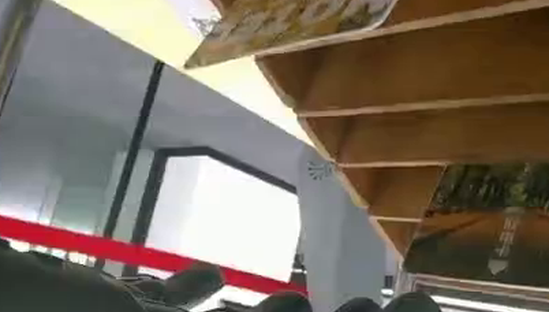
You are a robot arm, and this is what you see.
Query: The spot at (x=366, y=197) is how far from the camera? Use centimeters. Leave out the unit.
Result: 21.7
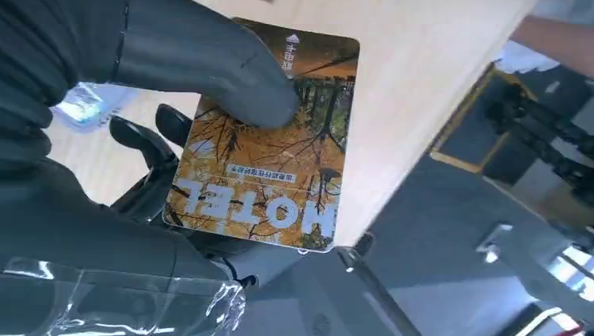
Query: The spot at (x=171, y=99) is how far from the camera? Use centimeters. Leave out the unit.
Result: 27.5
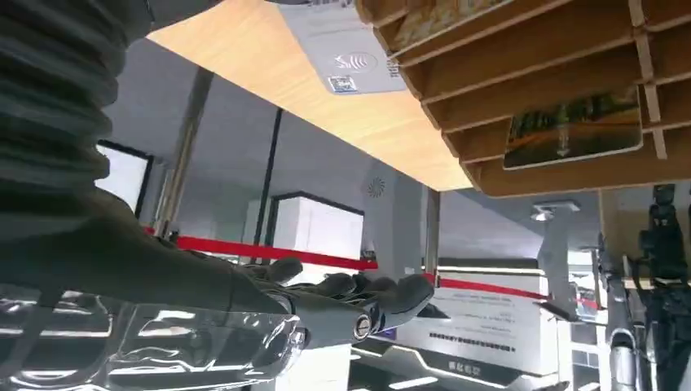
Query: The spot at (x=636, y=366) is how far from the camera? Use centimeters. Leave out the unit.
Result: 156.9
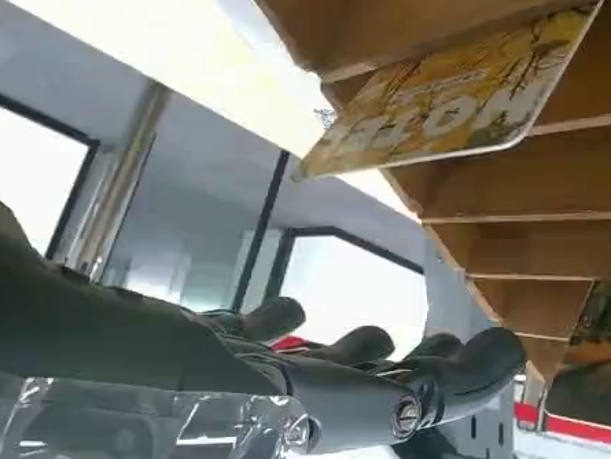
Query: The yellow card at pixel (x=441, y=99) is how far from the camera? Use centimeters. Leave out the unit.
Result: 10.3
